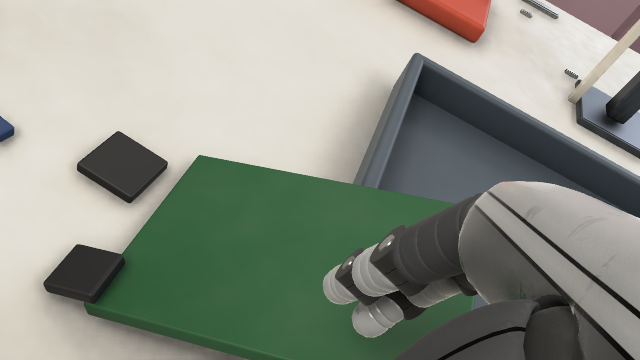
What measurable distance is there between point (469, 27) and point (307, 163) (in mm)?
325

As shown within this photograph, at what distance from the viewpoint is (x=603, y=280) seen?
78 mm

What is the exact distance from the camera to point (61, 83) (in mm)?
388

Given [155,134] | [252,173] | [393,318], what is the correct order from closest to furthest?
[393,318] < [252,173] < [155,134]

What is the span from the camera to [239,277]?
11.77 inches

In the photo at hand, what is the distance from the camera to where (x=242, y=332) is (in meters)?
0.273

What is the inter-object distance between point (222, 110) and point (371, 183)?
134 millimetres

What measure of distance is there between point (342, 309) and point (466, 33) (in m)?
0.465

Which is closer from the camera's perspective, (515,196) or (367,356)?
(515,196)

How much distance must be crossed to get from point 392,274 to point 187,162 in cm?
24.6

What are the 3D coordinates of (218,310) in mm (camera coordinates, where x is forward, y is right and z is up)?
(283, -51, -65)

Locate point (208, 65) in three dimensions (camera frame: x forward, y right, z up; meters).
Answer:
(0.458, -0.090, 0.092)

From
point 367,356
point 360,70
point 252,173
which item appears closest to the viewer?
point 367,356

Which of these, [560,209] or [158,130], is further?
[158,130]

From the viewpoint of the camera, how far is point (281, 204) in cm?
34.2

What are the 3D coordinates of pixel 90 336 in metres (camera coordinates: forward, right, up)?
(0.288, -0.117, -0.080)

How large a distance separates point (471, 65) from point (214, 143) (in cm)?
34.3

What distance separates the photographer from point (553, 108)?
63.6 centimetres

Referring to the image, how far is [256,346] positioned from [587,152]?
14.88 inches

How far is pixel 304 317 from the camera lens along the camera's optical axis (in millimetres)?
279

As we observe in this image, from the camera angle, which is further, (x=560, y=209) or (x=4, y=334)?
(x=4, y=334)

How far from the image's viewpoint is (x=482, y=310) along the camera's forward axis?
8.8cm

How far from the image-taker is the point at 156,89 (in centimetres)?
41.8
